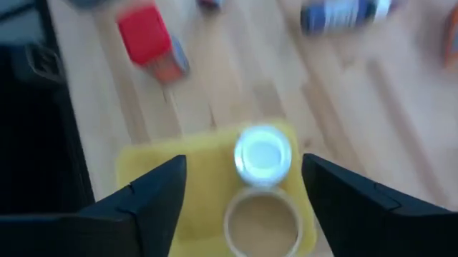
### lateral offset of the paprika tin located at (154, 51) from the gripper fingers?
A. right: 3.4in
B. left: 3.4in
B

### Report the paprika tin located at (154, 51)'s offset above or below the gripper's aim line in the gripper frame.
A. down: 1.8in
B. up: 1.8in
B

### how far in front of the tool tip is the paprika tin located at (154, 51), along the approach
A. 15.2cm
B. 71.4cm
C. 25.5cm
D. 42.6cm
A

